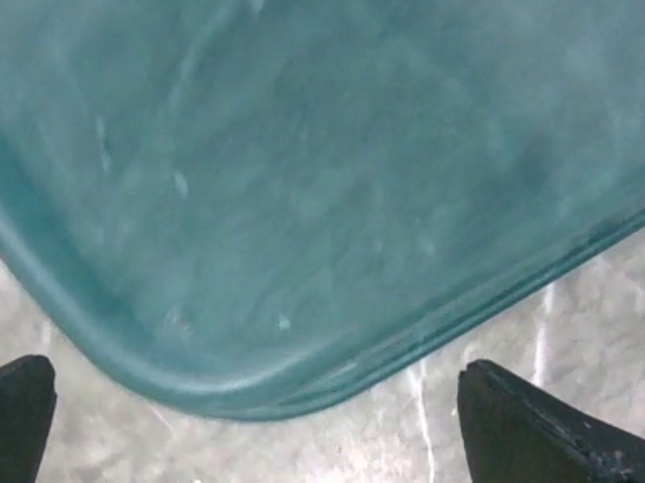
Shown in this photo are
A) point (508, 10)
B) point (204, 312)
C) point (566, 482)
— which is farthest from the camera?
point (204, 312)

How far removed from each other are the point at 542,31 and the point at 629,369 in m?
0.13

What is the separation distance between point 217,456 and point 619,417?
15.7cm

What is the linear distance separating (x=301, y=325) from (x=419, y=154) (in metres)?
0.08

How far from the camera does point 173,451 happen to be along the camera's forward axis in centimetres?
28.5

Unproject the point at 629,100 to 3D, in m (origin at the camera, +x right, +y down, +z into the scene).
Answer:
(0.106, -0.048, 0.252)

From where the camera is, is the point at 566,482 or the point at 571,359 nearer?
the point at 566,482

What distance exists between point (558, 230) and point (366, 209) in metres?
0.07

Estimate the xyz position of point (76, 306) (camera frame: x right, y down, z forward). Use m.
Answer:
(-0.102, 0.027, 0.284)

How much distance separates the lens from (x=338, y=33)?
26.1 centimetres

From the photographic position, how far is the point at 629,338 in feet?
0.85

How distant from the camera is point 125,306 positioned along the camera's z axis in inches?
11.09

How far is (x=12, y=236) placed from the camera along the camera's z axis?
11.20 inches

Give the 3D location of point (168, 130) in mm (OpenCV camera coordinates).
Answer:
(-60, -43, 272)

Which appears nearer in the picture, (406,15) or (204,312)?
(406,15)

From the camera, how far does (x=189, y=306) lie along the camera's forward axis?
278 mm

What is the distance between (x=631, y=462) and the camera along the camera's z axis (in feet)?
0.29

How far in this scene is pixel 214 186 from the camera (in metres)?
0.27

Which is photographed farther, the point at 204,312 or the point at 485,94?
the point at 204,312

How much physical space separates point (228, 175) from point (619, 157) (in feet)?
0.47

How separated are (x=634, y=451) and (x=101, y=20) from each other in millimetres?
246

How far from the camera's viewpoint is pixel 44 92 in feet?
0.91

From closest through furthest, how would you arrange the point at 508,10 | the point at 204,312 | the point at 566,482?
the point at 566,482 → the point at 508,10 → the point at 204,312
